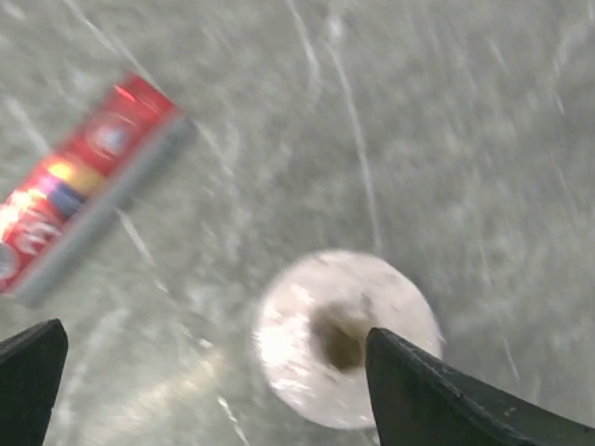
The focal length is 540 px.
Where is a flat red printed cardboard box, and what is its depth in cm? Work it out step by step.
Position in the image: (72, 188)
Opposite edges: (42, 159), (107, 219)
Apparent size = sqrt((107 - 42)^2 + (219 - 159)^2) = 88 px
Physical size: about 6.7 cm
Distance from the camera = focal length * physical size / apparent size = 540 * 6.7 / 88 = 41.1 cm
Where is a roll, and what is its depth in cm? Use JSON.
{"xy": [343, 339], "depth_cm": 29.1}
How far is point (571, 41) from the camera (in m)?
0.42
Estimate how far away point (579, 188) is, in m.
0.39
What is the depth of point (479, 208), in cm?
39.9
